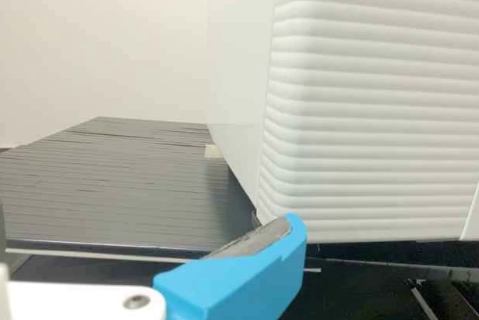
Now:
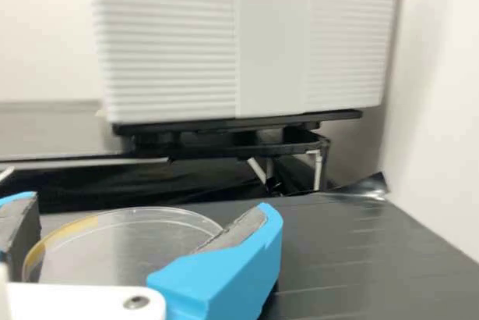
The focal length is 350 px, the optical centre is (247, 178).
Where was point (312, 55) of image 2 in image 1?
out of view
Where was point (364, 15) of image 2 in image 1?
out of view
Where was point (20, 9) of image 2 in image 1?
[130, 22]
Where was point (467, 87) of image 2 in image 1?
out of view
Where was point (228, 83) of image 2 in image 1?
[461, 191]
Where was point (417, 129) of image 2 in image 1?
out of view
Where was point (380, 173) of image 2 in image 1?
out of view
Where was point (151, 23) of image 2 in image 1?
[370, 100]
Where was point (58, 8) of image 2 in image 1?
[168, 24]
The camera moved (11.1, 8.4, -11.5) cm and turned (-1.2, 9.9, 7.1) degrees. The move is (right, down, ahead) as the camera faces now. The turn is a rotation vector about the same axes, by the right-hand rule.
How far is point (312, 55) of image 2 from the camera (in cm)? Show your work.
In image 1: out of view, so can't triangulate
Depth by eye ≈ 37.4 cm
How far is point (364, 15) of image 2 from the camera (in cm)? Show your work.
In image 1: out of view, so can't triangulate
Depth by eye ≈ 38.2 cm
